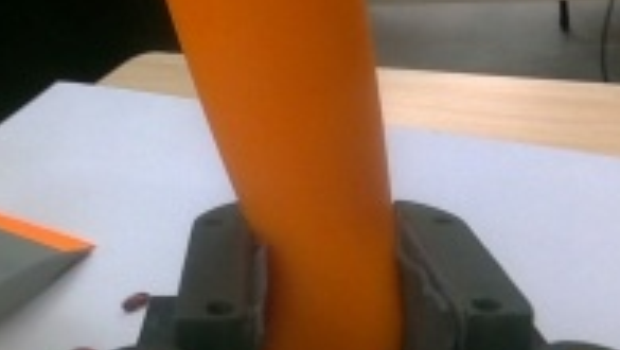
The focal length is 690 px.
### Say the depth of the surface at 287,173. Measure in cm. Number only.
8.8

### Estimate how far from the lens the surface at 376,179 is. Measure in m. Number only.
0.092

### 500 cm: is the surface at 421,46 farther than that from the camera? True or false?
false

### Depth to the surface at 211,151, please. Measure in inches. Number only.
18.6

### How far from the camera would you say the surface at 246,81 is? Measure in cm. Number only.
8.5

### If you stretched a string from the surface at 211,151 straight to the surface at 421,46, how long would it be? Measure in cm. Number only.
158.9

